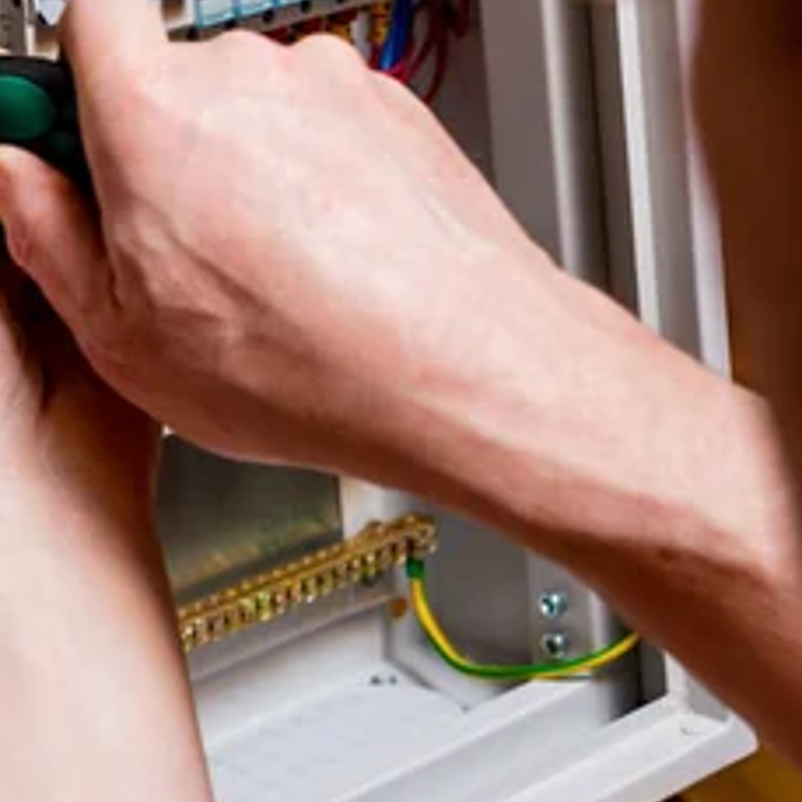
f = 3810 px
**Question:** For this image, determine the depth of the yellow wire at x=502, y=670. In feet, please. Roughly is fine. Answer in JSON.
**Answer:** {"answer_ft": 5}

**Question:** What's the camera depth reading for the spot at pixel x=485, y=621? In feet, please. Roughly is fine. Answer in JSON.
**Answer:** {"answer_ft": 5}

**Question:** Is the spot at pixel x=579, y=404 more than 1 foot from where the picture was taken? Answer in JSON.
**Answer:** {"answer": true}

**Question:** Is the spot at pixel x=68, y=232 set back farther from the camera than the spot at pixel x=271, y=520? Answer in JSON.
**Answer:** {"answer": false}

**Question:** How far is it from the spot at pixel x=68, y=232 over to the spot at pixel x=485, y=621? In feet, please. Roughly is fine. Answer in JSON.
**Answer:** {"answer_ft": 2}

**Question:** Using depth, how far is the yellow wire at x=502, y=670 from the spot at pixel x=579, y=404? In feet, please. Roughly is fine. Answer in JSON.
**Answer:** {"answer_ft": 2}

